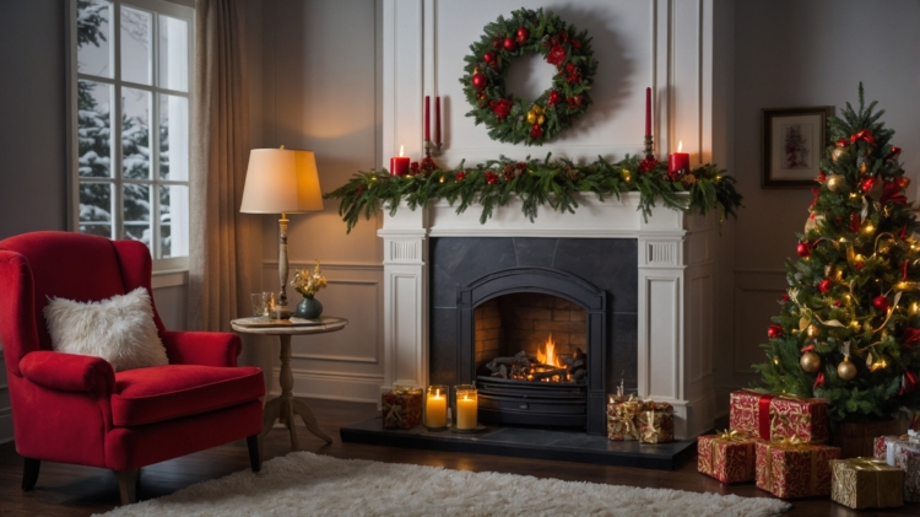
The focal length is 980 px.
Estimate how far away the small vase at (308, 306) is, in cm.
487.9
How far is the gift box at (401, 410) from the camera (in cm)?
496.5
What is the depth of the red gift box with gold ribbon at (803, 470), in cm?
394.1
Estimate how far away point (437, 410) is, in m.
4.941
